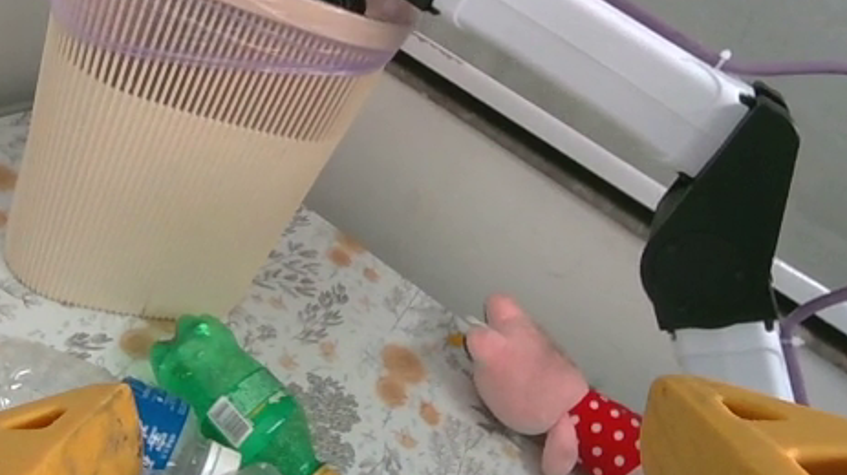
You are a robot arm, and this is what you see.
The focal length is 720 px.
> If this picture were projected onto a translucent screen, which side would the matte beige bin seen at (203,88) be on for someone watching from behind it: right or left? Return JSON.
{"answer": "right"}
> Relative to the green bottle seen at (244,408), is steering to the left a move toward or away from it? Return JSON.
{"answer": "toward"}
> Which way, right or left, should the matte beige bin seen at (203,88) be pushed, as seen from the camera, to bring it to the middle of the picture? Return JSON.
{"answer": "right"}
